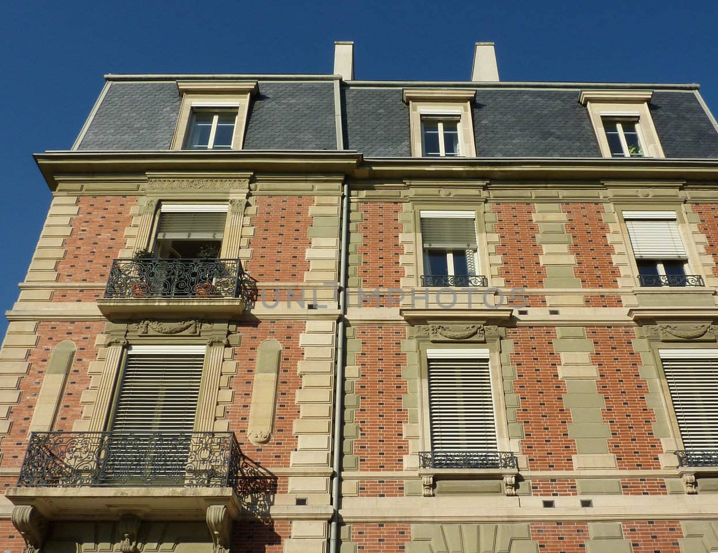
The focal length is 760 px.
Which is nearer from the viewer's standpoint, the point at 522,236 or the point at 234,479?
the point at 234,479

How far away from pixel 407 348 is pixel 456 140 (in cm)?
552

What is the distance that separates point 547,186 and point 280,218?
5351 mm

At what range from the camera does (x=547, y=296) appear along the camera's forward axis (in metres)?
13.4

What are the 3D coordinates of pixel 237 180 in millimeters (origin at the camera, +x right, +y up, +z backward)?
(-2369, 1862, -14988)

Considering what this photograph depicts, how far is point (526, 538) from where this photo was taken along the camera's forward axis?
421 inches

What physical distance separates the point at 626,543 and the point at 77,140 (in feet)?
41.5

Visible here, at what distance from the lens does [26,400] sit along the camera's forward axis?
1214 cm

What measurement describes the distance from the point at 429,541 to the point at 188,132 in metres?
9.71

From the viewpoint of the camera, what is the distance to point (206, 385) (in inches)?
482

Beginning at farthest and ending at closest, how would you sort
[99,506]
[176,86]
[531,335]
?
[176,86] > [531,335] > [99,506]

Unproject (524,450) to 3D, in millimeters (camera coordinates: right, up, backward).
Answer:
(2558, -2678, -11540)

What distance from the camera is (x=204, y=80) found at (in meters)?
16.7

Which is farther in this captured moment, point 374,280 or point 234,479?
point 374,280

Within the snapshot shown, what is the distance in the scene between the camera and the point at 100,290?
1354 centimetres

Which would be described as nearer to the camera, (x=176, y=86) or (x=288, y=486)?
(x=288, y=486)

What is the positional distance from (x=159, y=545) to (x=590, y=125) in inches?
468

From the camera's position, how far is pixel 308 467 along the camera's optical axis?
11.3 meters

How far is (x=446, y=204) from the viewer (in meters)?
14.9

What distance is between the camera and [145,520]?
35.4 feet

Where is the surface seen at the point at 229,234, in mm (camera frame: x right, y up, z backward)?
(-2397, 779, -14258)

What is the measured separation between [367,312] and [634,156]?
6733 mm

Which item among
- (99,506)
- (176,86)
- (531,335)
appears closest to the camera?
(99,506)
